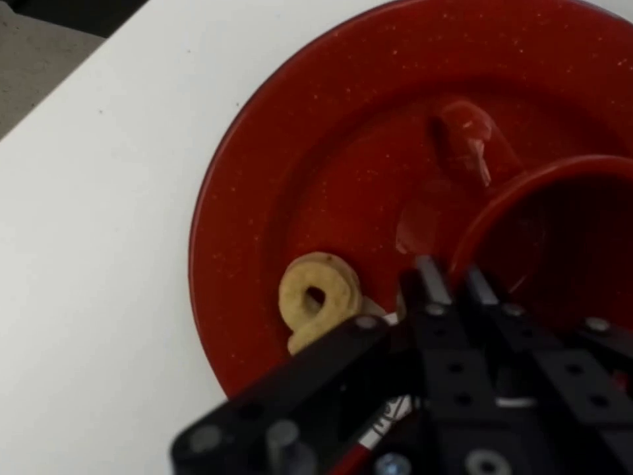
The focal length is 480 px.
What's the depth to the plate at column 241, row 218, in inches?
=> 9.3
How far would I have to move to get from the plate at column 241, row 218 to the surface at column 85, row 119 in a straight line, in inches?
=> 3.7
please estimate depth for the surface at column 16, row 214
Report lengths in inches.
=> 10.5
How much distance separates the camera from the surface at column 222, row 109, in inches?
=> 9.5
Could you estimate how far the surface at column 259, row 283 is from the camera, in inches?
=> 9.6
